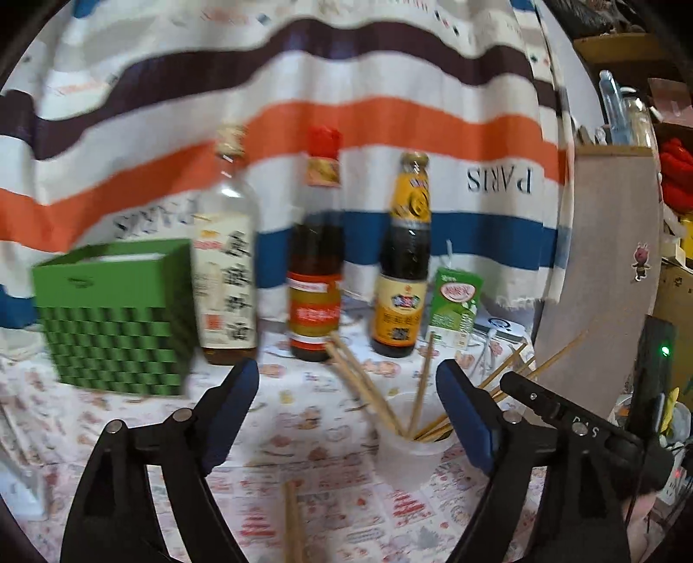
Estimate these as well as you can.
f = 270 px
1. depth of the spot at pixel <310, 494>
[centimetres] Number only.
24.9
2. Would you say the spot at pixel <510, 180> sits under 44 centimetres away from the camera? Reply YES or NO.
YES
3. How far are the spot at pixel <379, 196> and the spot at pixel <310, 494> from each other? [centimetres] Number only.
36.4
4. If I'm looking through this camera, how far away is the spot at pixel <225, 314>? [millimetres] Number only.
249
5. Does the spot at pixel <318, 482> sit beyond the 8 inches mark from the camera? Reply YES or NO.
YES
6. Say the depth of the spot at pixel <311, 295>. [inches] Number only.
10.8
